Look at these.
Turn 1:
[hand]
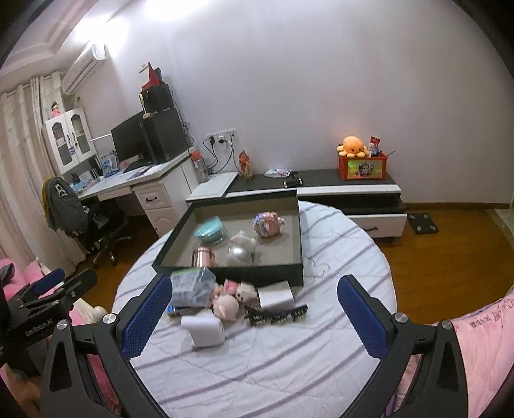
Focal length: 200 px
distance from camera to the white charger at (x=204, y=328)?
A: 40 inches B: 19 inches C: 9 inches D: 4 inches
C
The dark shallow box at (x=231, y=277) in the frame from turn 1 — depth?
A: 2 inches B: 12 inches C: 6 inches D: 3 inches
B
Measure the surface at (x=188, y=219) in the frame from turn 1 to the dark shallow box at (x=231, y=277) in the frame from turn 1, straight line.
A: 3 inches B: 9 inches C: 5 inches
B
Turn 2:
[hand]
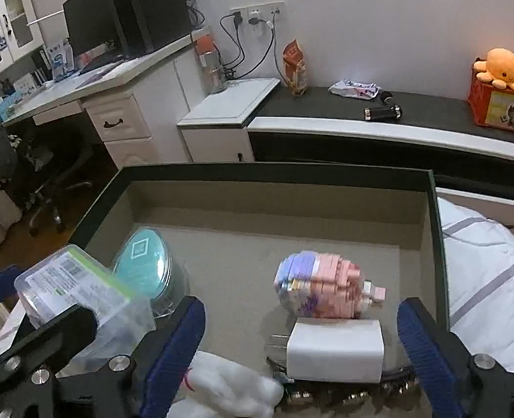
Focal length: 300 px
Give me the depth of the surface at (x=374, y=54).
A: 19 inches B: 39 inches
B
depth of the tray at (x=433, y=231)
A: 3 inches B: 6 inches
B
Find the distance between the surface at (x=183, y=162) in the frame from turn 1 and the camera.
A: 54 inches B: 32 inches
A
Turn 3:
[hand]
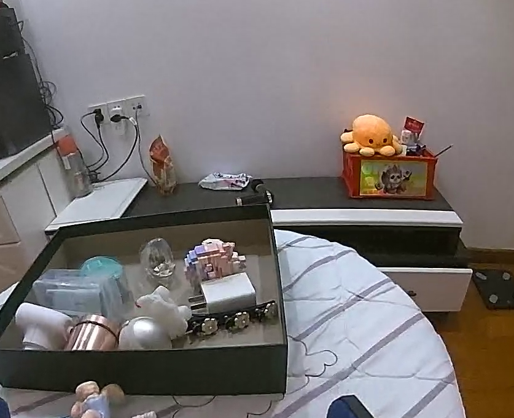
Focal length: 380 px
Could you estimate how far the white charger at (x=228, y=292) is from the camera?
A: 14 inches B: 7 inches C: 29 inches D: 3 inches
A
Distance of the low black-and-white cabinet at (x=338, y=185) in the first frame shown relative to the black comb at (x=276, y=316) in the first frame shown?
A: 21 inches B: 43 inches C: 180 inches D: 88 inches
B
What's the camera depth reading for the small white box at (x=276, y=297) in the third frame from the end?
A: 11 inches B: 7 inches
A
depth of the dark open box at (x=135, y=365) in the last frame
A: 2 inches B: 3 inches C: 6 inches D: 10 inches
D
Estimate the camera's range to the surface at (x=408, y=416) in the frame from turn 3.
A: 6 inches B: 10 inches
B
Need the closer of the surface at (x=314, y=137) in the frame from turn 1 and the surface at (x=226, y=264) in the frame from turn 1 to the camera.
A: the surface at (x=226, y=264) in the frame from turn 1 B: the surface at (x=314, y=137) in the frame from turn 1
A
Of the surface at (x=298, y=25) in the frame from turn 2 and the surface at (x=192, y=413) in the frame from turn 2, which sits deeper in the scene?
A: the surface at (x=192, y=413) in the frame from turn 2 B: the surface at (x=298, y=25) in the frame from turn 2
B
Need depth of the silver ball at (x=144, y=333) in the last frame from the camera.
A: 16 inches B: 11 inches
B
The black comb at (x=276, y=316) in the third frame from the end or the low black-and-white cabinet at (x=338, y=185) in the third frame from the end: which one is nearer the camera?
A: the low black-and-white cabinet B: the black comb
B
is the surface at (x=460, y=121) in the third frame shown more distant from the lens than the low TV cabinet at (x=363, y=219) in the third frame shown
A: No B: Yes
B
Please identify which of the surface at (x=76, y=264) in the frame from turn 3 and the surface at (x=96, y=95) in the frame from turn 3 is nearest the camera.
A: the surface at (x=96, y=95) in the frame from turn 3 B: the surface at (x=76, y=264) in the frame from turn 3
B
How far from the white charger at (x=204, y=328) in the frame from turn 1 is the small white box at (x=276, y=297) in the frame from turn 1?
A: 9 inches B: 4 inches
B
